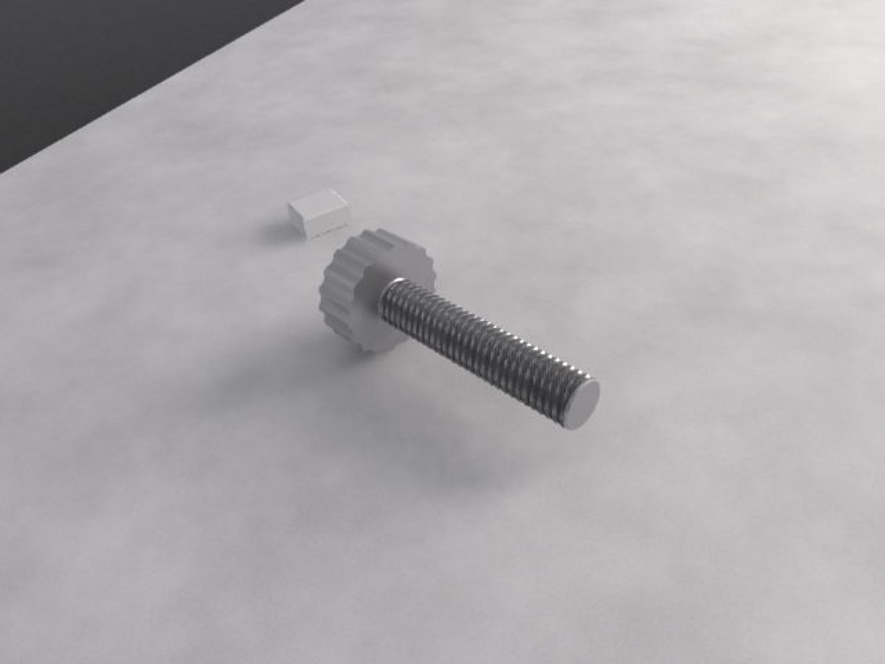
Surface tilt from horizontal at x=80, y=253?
about 0 degrees

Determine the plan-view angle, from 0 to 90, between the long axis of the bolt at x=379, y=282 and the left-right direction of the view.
about 45 degrees

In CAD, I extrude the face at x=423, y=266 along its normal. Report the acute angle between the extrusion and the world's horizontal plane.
about 0 degrees

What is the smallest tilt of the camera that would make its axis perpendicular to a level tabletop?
about 51 degrees

